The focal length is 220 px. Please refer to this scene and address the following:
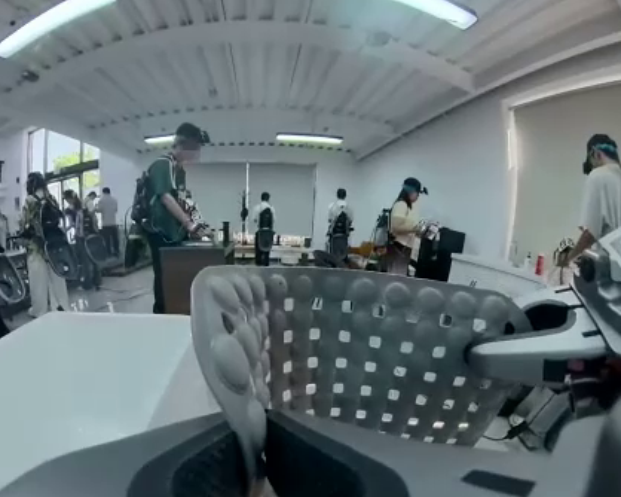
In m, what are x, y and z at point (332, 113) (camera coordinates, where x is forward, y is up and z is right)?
(3.882, 2.355, 0.442)

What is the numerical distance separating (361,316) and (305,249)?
563.4 centimetres

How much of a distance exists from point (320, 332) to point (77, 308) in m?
3.139

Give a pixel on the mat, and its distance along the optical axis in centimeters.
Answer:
(381, 353), 16.4 centimeters

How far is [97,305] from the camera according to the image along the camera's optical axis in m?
1.854

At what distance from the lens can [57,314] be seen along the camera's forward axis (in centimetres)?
53.3

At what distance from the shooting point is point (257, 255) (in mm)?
4550

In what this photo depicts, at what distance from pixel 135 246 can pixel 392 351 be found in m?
1.893

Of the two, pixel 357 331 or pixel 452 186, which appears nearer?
pixel 357 331

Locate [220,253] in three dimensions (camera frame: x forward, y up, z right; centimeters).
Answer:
(143.0, -2.1, -59.5)

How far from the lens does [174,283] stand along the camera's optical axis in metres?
1.354

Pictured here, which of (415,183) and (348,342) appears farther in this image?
(415,183)

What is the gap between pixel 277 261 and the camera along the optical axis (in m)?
5.503

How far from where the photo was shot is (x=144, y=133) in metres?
3.491

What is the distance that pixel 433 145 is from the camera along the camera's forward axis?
11.023 ft

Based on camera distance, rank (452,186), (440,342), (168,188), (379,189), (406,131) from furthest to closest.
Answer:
1. (379,189)
2. (406,131)
3. (452,186)
4. (168,188)
5. (440,342)

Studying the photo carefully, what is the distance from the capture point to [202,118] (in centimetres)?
353.3

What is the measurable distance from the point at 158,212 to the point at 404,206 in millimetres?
2280
